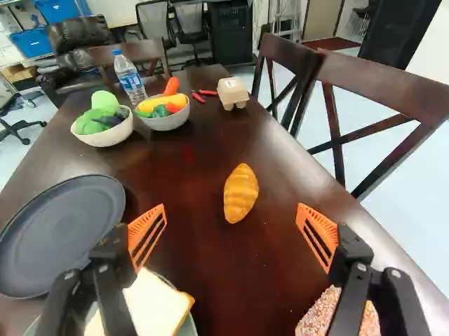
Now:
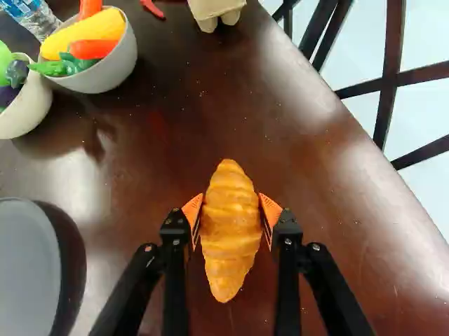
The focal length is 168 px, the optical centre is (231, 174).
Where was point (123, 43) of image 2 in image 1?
[185, 108]
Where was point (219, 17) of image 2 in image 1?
[235, 104]
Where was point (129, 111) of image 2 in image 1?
[178, 141]
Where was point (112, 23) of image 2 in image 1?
[180, 99]
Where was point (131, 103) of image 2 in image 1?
[180, 137]
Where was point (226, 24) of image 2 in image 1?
[238, 107]
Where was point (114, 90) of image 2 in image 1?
[171, 131]
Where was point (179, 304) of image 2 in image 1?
on the gripper
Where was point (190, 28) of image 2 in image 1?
[218, 108]
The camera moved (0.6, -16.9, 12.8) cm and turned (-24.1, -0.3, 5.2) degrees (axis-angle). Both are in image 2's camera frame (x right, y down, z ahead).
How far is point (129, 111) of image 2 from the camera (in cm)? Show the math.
In image 1: (178, 141)
Lens distortion: small
Corrected for the turn = (178, 141) rotated by (24.1, 0.3, -5.2) degrees = (162, 62)
Parallax in y = 62 - 111 = -49 px
Pixels from centre = 62 - 174 = -112 px
Depth = (focal length * move down - pixels from centre * move ahead) / parallax = (168 * (-16.9) - (-112) * 12.8) / (-49) = (-2839.2 - (-1433.6)) / (-49) = -1405.6 / (-49) = 28.7 cm
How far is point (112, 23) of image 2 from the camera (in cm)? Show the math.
In image 1: (180, 99)
Lens distortion: too large to triangulate
Estimated depth ≈ 26.8 cm
